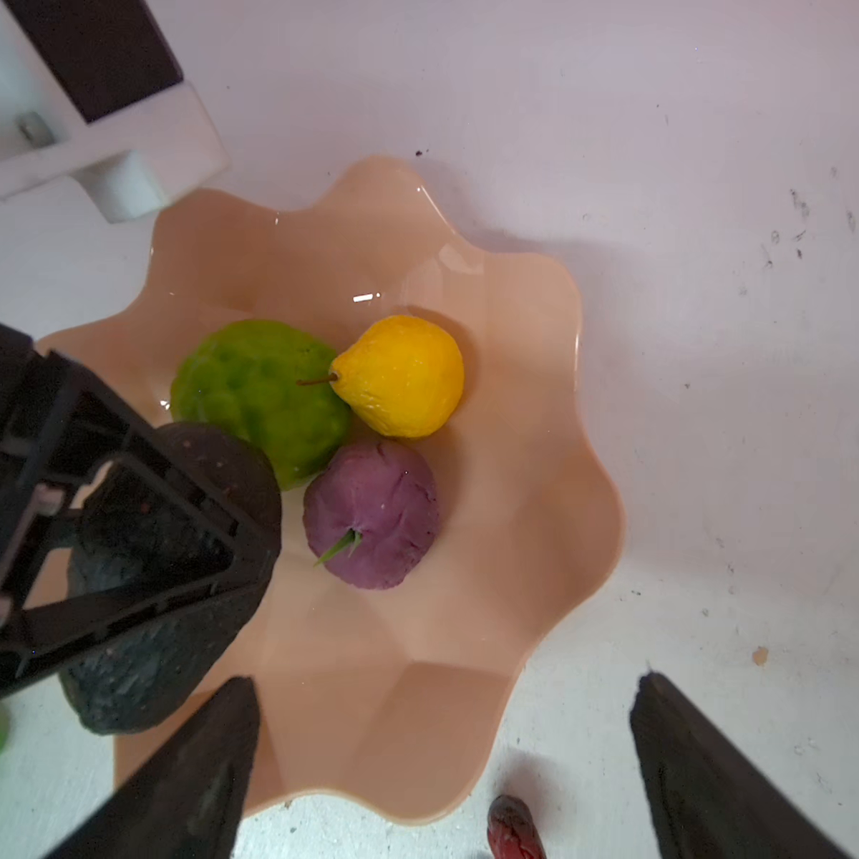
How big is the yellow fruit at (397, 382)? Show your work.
Physical span ≈ 4.9 cm
Edge pixels: (361, 419), (447, 333)
Span in pixels = sqrt((447 - 361)^2 + (419 - 333)^2) = 122 px
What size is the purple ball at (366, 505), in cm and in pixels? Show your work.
Physical span ≈ 5.1 cm
Edge pixels: (325, 470), (424, 554)
Span in pixels = sqrt((424 - 325)^2 + (554 - 470)^2) = 130 px
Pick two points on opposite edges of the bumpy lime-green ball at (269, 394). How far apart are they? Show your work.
Physical span ≈ 6.8 cm
Edge pixels: (198, 347), (341, 441)
Span in pixels = sqrt((341 - 198)^2 + (441 - 347)^2) = 171 px
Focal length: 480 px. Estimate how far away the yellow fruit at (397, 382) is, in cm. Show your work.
Distance from the camera = focal length * physical span / span in pixels = 480 * 4.9 / 122 = 19.3 cm
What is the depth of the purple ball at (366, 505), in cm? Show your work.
Distance from the camera = focal length * physical span / span in pixels = 480 * 5.1 / 130 = 18.8 cm
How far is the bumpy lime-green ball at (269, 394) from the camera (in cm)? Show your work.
Distance from the camera = focal length * physical span / span in pixels = 480 * 6.8 / 171 = 19.1 cm
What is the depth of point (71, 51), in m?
0.103
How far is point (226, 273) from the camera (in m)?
0.238
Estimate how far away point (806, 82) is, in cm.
28.8
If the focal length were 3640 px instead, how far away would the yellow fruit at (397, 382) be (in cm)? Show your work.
Distance from the camera = focal length * physical span / span in pixels = 3640 * 4.9 / 122 = 146.2 cm
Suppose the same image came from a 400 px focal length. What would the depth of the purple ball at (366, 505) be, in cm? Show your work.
Distance from the camera = focal length * physical span / span in pixels = 400 * 5.1 / 130 = 15.7 cm
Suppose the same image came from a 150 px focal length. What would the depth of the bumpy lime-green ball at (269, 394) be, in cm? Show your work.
Distance from the camera = focal length * physical span / span in pixels = 150 * 6.8 / 171 = 6.0 cm
